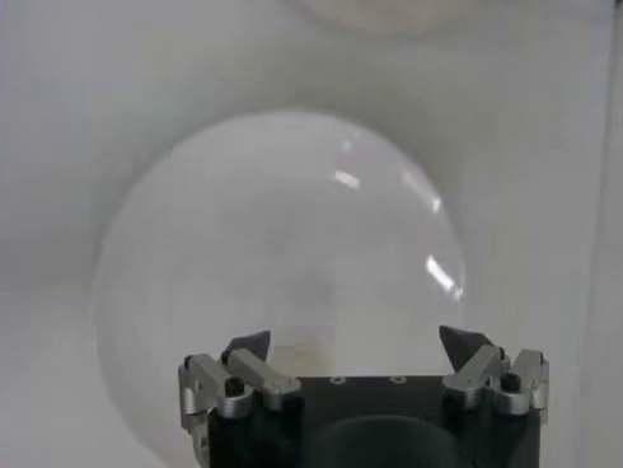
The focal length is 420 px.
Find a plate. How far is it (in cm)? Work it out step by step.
Pixel: (284, 240)
Endpoints: (97, 331), (444, 208)
Apparent span = sqrt((444 - 97)^2 + (331 - 208)^2) = 368 px
Actual span ≈ 30.0 cm
Depth = focal length * actual span / apparent span = 420 * 30.0 / 368 = 34.2 cm
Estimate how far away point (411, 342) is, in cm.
39.5
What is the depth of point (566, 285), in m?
0.468
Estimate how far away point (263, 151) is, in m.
0.333
